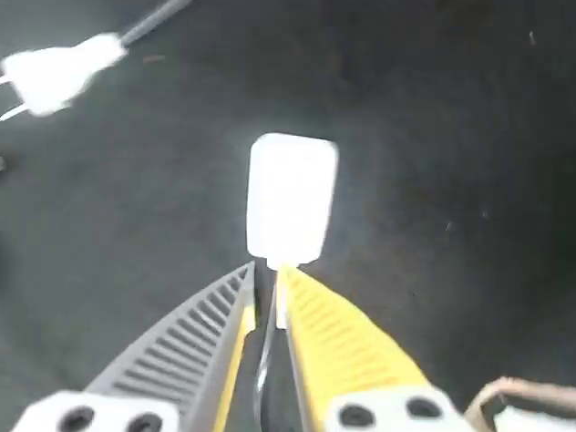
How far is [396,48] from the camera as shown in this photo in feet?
0.547

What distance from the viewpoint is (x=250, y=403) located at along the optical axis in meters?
0.202

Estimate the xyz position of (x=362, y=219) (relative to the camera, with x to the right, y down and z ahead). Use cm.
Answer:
(3.4, 0.1, 18.6)

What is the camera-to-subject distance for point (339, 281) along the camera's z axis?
7.25 inches

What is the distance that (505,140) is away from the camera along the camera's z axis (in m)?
0.174

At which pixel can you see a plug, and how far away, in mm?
(56,74), 167 mm

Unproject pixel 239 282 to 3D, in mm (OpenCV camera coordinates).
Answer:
(-14, 19, 116)

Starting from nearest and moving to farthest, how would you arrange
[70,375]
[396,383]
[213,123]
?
1. [396,383]
2. [213,123]
3. [70,375]

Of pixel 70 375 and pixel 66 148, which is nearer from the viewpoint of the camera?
pixel 66 148

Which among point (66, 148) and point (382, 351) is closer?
point (382, 351)

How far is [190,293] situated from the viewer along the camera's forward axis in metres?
0.185

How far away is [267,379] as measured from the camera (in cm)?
19.7

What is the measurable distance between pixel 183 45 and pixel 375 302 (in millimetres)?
135

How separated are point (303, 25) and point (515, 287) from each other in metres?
0.151

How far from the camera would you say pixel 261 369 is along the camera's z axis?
7.68 inches

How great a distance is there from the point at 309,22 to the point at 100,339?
17.2 cm

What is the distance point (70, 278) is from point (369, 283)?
0.135 metres

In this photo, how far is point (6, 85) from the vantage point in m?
0.171
